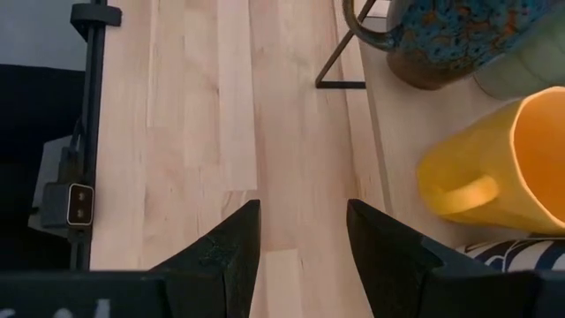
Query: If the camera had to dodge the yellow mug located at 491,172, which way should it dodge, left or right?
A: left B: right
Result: A
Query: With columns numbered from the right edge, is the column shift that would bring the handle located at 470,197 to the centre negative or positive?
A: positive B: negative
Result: A
